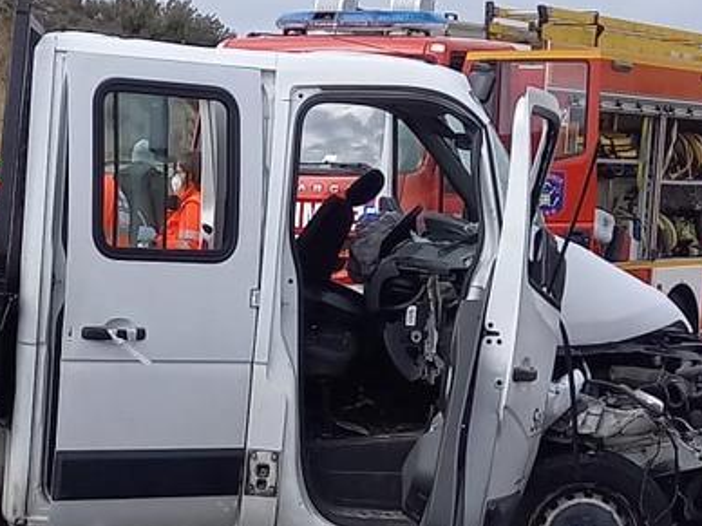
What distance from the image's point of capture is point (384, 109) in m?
6.39

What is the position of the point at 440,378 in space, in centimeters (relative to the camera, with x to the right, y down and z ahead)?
(36, 46, 632)

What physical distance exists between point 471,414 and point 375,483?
770mm

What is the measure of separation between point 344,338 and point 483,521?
1.17m

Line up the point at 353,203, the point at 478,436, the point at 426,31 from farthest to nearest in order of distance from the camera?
the point at 426,31
the point at 353,203
the point at 478,436

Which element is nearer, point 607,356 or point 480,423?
point 480,423

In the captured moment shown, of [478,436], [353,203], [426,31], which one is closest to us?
[478,436]

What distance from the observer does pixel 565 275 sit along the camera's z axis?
21.6 ft

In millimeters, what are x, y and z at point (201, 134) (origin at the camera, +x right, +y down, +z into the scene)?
(-587, -506, 6109)

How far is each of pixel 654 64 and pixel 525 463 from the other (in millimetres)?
7235

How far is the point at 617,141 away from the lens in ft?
40.5

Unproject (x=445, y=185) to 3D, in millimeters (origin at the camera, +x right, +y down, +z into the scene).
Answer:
(418, -346, 6997)

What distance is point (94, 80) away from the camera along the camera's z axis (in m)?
5.87

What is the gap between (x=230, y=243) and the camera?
600cm

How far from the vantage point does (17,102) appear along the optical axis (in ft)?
19.2

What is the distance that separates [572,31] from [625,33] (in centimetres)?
59

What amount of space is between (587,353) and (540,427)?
82 cm

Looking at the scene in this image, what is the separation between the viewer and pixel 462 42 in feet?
38.4

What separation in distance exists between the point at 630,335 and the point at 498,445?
142 centimetres

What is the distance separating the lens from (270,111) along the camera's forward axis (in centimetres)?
611

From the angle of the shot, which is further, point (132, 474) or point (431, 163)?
point (431, 163)

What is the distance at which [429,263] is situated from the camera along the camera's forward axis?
258 inches

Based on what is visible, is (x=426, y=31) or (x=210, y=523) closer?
(x=210, y=523)
